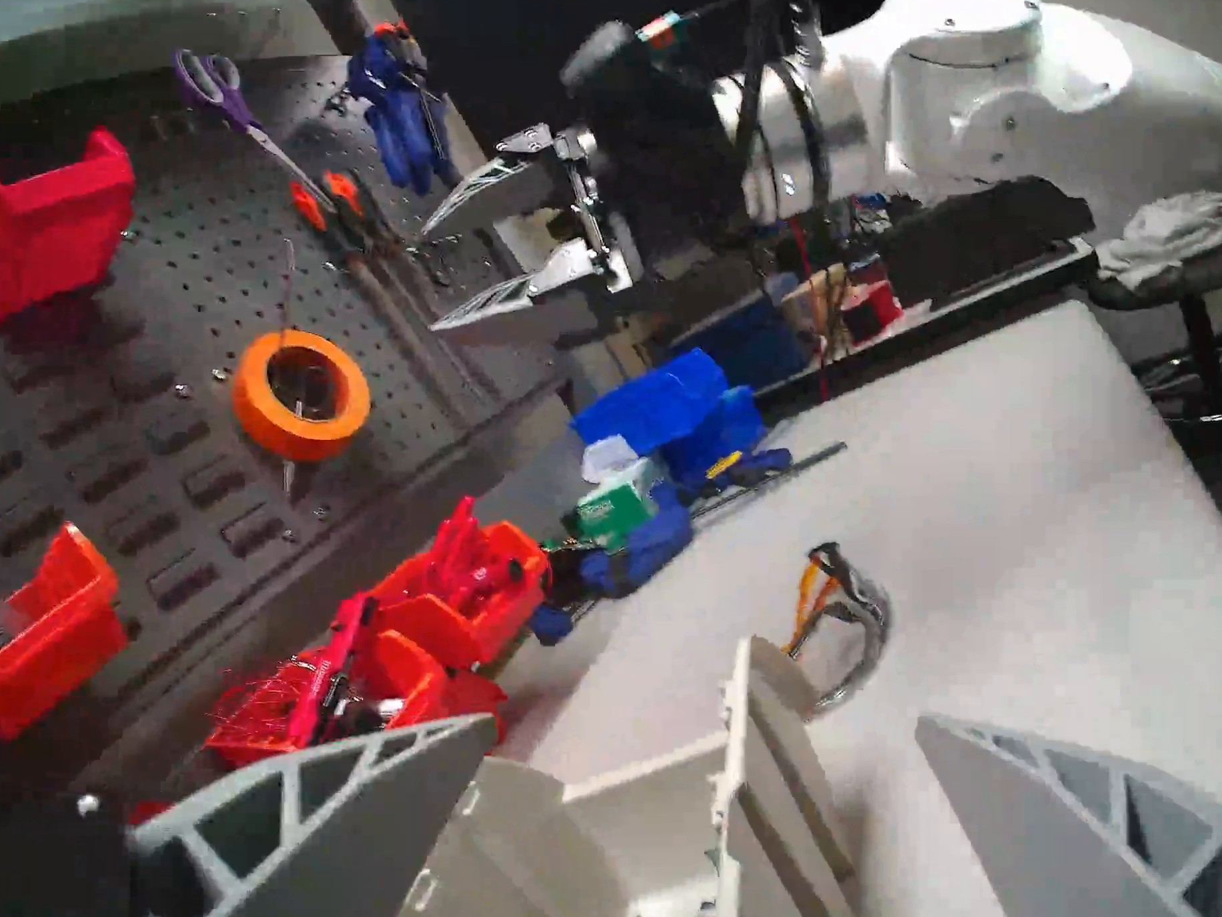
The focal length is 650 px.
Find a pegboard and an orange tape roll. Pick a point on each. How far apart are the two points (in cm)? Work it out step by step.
Pegboard: pixel (85, 410), depth ≈ 41.6 cm
Orange tape roll: pixel (268, 420), depth ≈ 50.3 cm
Gap across the image ≈ 11.4 cm
Depth gap = 50.3 - 41.6 = 8.7 cm
Total distance = √(gap across the image² + depth gap²) = √(11.4² + 8.7²) = 14.3 cm
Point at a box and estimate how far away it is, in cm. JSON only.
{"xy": [618, 507], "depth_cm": 81.3}
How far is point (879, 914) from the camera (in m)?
0.248
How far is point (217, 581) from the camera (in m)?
0.479
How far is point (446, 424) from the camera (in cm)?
71.8
